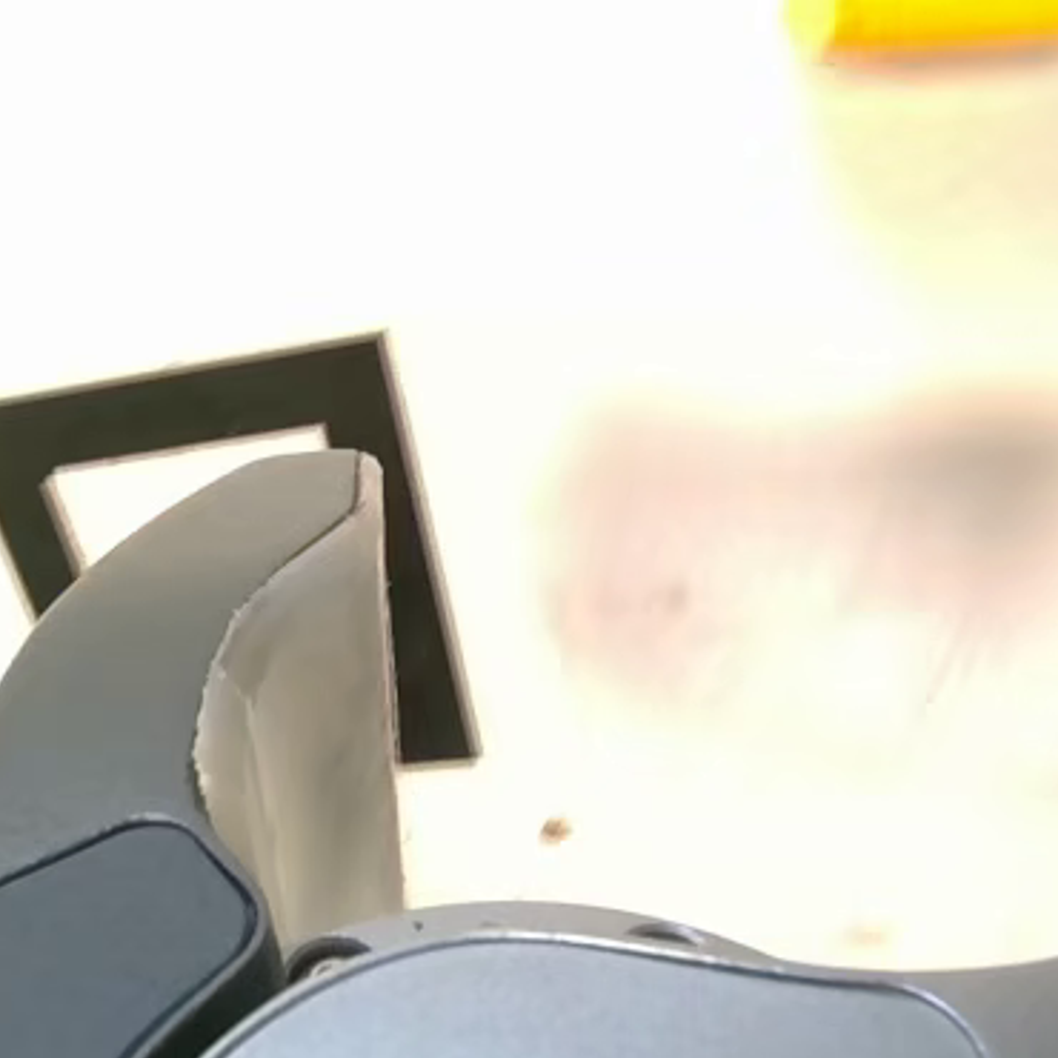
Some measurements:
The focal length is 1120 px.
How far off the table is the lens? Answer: The camera is at 8.2 in.
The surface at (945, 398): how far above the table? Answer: It's 0.0 in up.
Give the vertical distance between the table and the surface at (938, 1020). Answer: Its height is 6.6 in.
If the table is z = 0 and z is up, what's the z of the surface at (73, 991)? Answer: It's 6.6 in up.
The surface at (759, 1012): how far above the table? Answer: Its height is 6.6 in.
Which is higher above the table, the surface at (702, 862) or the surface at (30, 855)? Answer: It's the surface at (30, 855).
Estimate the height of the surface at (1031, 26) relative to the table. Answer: Its height is 1.4 in.
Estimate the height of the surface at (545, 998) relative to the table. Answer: Its height is 6.6 in.
